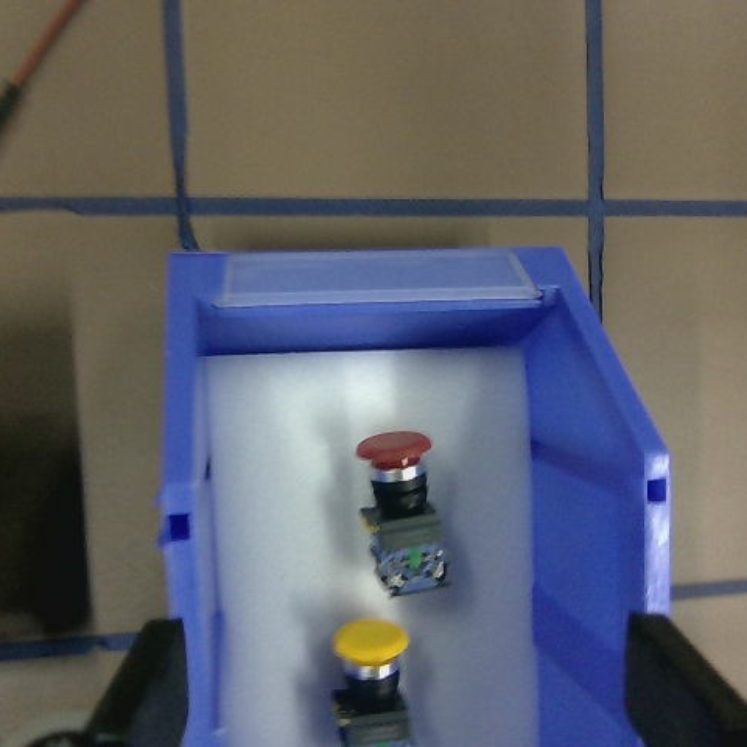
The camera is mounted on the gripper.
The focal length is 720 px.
**Question:** In this image, is the yellow button at <371, 641> less than 10 cm from the tips of the fingers? Return a boolean.
**Answer:** false

**Question:** Depth estimate for the red-capped button at <396, 450>, please. Report lengths in centimetres.
**Answer:** 35.2

